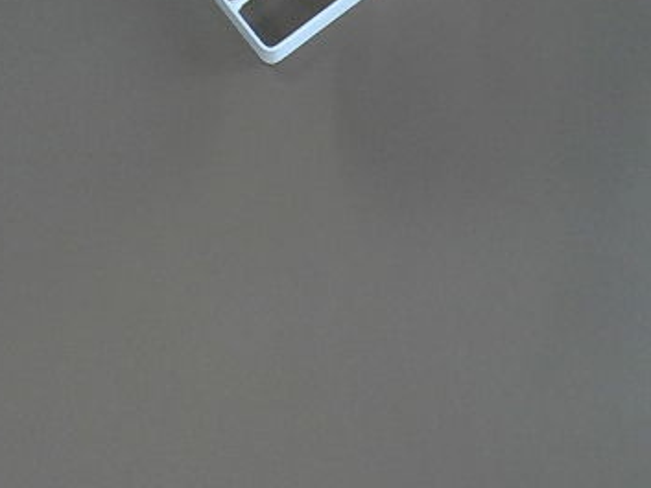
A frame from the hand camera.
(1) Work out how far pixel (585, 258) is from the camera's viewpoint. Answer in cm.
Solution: Approximately 35.7 centimeters
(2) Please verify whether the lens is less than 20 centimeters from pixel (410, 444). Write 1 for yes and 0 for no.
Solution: 0
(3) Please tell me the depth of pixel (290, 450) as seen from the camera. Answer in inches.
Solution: Approximately 13.3 inches
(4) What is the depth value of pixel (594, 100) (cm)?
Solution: Approximately 36.8 centimeters
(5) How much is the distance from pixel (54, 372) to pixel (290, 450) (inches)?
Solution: Approximately 4.0 inches
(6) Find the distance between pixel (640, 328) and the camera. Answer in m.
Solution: Approximately 0.353 meters
